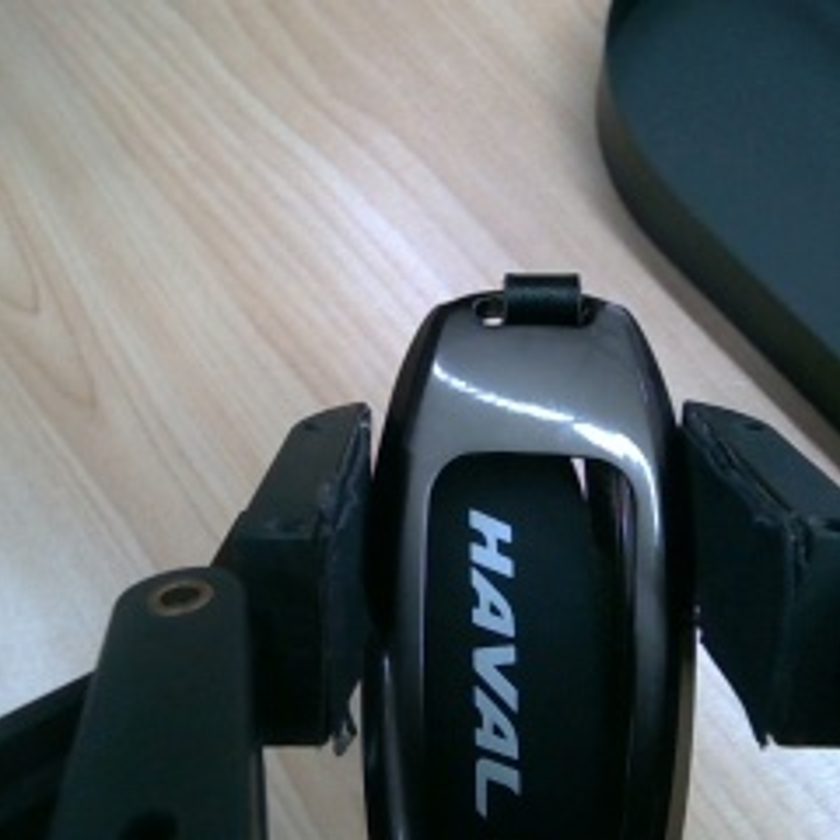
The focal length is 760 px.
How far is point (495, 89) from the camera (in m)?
0.254
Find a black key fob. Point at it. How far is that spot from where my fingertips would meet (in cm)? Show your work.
Where the fingertips would meet: pixel (520, 477), depth ~ 11.2 cm
Black key fob: pixel (530, 656), depth ~ 8.3 cm
Forward = object depth - fingertip depth = 8.3 - 11.2 = -2.9 cm
Right of the fingertips ~ -0.1 cm
Down from the fingertips ~ 1.7 cm
Straight-line distance = sqrt(forward**2 + right**2 + down**2) = sqrt((-2.9)**2 + (-0.1)**2 + 1.7**2) = 3.4 cm
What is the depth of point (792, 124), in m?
0.245
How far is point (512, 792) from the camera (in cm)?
8.1
